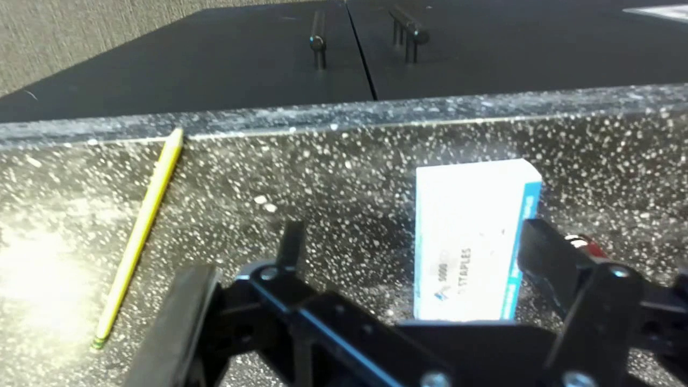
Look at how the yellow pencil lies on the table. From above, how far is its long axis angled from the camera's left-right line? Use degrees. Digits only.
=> 61
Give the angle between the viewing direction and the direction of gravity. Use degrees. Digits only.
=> 30
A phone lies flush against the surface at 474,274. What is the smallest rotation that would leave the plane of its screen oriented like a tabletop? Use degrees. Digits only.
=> 4
